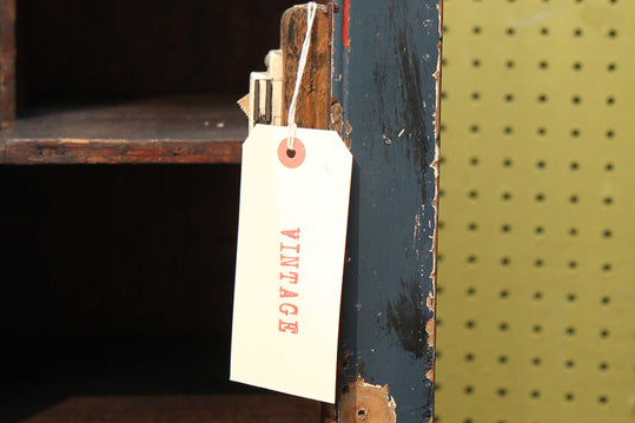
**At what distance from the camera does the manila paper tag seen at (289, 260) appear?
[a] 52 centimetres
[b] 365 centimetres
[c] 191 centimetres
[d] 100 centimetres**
a

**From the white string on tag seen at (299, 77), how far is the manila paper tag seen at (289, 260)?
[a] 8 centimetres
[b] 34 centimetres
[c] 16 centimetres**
a

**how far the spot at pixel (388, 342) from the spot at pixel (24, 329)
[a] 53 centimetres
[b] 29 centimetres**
b

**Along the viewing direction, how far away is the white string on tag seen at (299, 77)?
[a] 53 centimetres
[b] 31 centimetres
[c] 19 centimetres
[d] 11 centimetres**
a

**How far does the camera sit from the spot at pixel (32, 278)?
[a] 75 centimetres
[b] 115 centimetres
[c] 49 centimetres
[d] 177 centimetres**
a

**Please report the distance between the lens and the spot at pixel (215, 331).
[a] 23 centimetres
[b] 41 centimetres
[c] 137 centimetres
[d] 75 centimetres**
d

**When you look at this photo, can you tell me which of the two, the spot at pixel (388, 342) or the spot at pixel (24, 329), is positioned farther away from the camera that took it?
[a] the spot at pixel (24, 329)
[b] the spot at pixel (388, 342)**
a

